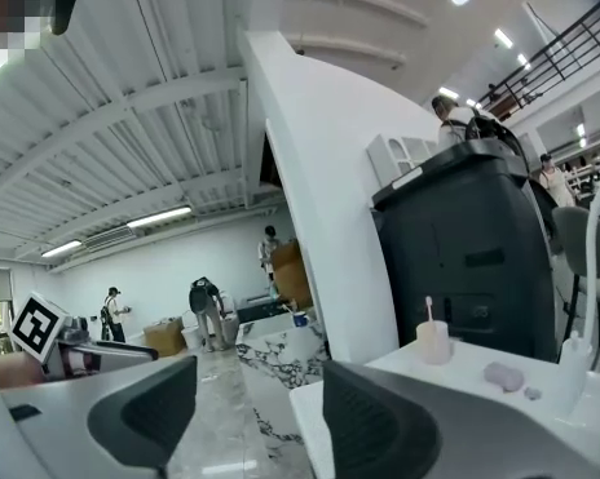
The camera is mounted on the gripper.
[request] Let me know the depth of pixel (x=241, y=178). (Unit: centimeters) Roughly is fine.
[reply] Looks like 296 centimeters.
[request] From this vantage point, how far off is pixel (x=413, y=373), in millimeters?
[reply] Depth: 408 millimeters.
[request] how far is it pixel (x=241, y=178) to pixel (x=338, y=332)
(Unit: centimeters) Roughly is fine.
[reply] Roughly 280 centimeters in a straight line.
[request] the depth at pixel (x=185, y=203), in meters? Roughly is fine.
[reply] Approximately 3.11 meters.
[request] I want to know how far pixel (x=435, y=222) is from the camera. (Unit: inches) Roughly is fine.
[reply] 24 inches.
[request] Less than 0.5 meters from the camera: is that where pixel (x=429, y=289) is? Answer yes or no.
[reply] No.
